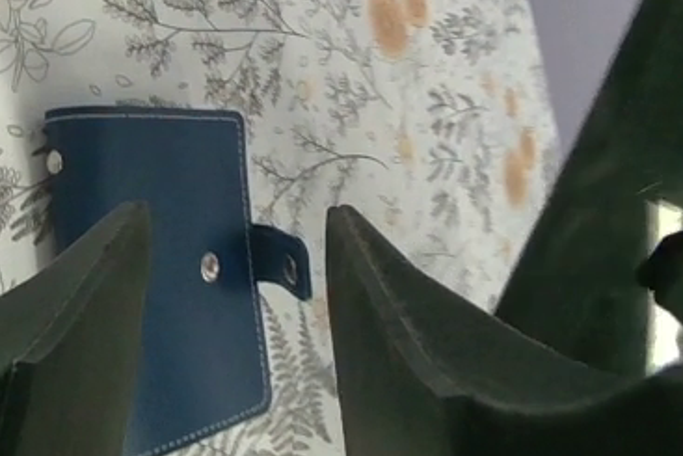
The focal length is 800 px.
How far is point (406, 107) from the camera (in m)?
0.43
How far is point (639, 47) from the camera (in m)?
0.15
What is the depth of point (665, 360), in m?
0.17
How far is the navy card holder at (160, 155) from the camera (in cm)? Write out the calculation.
Actual size ≈ 10.5 cm
Opposite edges: (142, 106), (232, 423)
Size in the image = √((232 − 142)² + (423 − 106)²) = 330 px
Depth = focal length × actual size ÷ size in the image = 800 × 10.5 ÷ 330 = 25.5 cm
